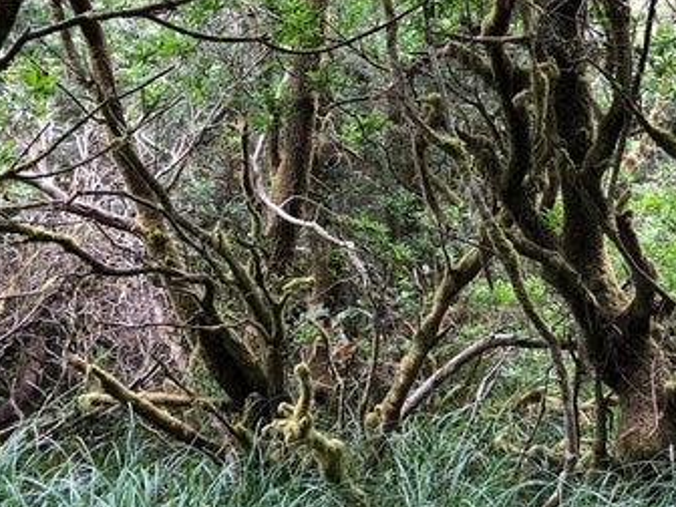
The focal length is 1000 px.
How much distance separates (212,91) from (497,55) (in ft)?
6.97

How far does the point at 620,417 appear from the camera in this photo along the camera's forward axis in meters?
4.03

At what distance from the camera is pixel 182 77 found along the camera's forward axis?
15.7 ft

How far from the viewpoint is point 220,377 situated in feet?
14.6

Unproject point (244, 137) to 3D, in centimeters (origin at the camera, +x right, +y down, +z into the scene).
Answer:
(-36, -45, 389)

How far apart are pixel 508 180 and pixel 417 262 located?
8.64ft

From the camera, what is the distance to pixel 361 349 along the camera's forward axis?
19.0ft

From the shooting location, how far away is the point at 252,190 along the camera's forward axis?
4.49 metres

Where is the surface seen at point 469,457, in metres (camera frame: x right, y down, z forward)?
(0.54, 0.84, 4.07)

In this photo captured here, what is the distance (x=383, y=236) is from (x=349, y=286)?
797 millimetres

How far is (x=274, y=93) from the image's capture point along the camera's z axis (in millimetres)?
5322

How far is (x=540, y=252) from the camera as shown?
366cm

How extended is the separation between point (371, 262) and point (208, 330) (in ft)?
5.56

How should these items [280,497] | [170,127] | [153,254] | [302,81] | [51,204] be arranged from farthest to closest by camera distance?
[170,127] > [302,81] > [153,254] > [280,497] > [51,204]

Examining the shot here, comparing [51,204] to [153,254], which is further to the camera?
[153,254]

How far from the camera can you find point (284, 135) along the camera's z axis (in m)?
6.32

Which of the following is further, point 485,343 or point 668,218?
point 668,218

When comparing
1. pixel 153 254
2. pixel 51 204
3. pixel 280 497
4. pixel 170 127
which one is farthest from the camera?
pixel 170 127

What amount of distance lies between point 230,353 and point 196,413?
17.4 inches

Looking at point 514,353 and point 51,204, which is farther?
point 514,353

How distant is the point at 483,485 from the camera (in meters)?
3.59

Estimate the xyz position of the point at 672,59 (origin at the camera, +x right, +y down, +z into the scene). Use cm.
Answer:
(129, -75, 378)

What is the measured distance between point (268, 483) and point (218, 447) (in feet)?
1.75
